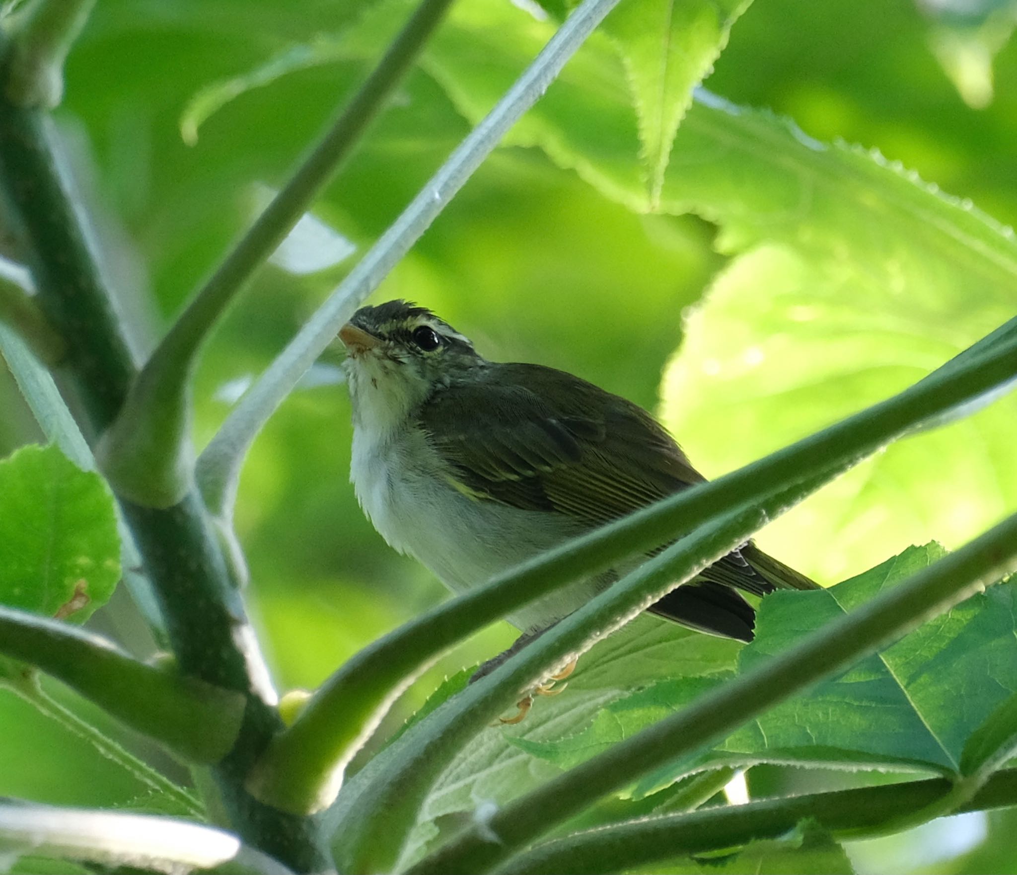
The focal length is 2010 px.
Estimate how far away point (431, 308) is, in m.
0.398
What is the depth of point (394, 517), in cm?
35.4
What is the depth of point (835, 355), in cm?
29.3
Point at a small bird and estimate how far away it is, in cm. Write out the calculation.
Position in the image: (518, 467)
Edge pixels: (347, 373), (815, 585)
Apparent size = sqrt((815 - 347)^2 + (585 - 373)^2) = 514 px
Real size ≈ 9.3 cm
Depth = focal length * real size / apparent size = 2010 * 9.3 / 514 = 36.4 cm
